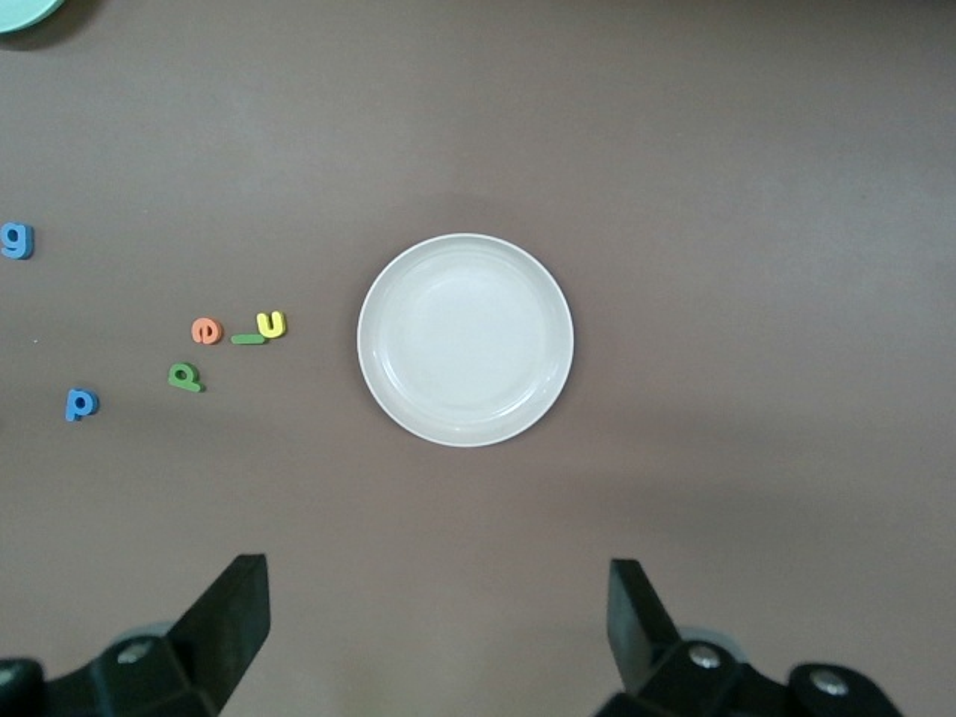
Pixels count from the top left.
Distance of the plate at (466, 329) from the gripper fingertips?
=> 39.9 centimetres.
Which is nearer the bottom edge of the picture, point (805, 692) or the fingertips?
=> Point (805, 692).
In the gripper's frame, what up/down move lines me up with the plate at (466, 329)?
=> Up by 4.4 centimetres.
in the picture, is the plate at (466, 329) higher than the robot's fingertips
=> Yes.
